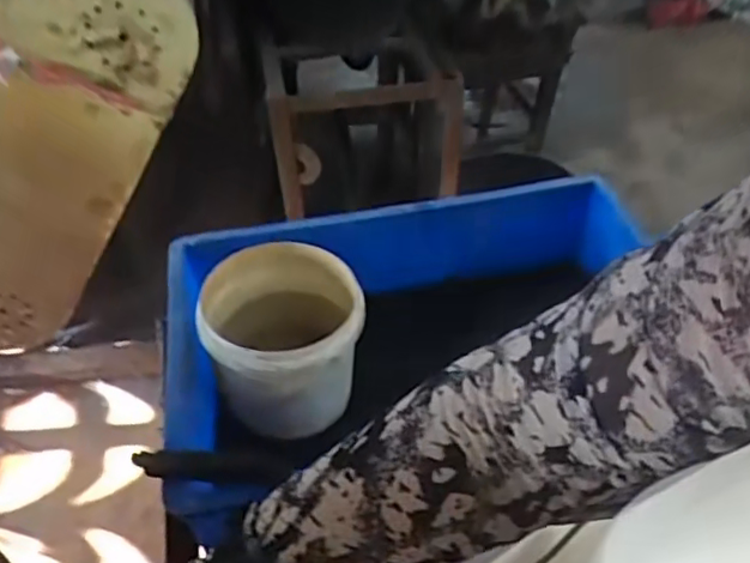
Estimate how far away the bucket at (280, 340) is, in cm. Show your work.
Endpoints: (280, 241), (280, 439)
Physical span: about 20.6 cm
Span in the image = 439 - 241 = 198 px
Focal length: about 690 px
Depth = focal length * physical span / span in the image = 690 * 20.6 / 198 = 71.8 cm
